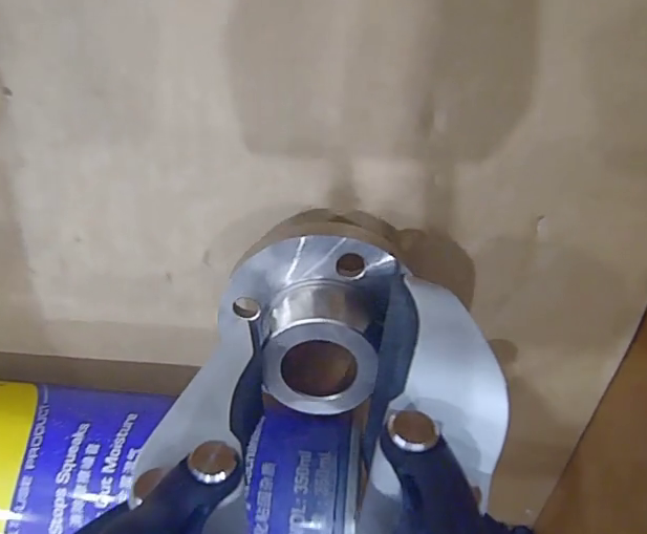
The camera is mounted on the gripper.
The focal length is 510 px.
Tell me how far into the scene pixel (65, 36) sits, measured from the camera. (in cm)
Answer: 12.8 cm
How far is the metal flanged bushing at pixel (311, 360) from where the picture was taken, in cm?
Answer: 12.8 cm
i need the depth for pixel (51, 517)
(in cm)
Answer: 12.4 cm
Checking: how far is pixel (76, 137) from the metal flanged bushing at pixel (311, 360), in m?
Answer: 0.089 m
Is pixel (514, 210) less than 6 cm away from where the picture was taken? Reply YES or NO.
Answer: NO
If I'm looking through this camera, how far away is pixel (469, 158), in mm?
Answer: 131 mm
